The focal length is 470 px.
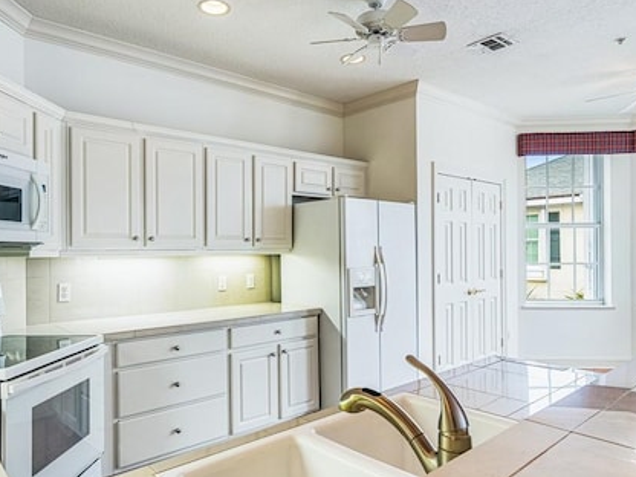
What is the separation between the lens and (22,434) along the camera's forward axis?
1.68m

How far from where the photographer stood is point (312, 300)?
354 centimetres

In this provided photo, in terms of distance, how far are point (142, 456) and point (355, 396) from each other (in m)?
2.05

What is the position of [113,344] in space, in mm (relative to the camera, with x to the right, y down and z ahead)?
(-1117, 580, 2490)

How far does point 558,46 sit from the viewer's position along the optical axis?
338 cm

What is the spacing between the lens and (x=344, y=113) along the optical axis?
4595 millimetres

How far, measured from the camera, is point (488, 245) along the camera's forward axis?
15.6 feet

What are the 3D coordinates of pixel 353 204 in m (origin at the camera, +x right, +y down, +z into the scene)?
(0.25, -0.24, 3.41)

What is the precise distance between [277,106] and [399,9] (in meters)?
1.85

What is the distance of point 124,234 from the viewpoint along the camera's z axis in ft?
9.19

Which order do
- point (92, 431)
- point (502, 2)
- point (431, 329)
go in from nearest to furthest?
1. point (92, 431)
2. point (502, 2)
3. point (431, 329)

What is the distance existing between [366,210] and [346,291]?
2.05ft

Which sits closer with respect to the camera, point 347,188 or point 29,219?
point 29,219

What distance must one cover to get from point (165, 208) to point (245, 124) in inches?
46.5

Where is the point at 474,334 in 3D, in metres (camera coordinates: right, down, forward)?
(1.46, 0.90, 4.52)

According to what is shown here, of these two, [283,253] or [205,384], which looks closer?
[205,384]

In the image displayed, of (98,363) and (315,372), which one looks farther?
(315,372)

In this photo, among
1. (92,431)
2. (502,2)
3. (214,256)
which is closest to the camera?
(92,431)

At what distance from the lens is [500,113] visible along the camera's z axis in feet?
16.3

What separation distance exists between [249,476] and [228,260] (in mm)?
2654

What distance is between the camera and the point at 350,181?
4.23 m

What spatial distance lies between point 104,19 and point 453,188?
310 centimetres

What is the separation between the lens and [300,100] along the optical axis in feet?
13.8
